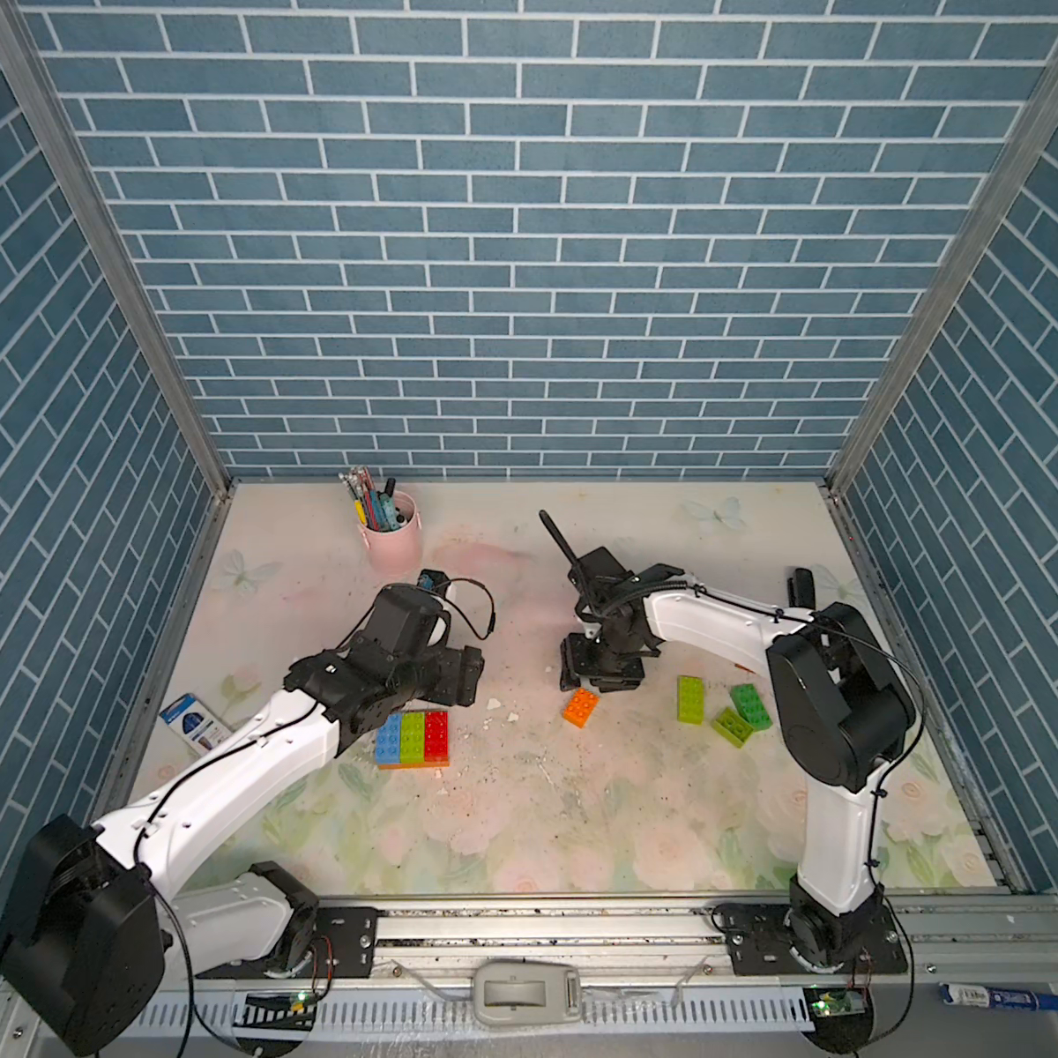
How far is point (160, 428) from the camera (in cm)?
107.9
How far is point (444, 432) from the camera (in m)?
1.187
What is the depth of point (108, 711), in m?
0.929
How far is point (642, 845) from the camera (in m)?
0.830
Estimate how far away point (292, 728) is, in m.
0.526
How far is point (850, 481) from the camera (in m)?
1.249
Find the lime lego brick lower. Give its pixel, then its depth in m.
(690, 689), 0.951 m
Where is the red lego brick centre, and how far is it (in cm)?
(439, 740), 87.5 cm
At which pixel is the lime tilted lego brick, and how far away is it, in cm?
(729, 724), 91.0 cm
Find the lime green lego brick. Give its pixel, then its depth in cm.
(413, 726), 88.5 cm
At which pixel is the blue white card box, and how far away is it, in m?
(200, 729), 0.906 m
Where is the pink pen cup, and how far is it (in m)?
(395, 552), 1.064 m
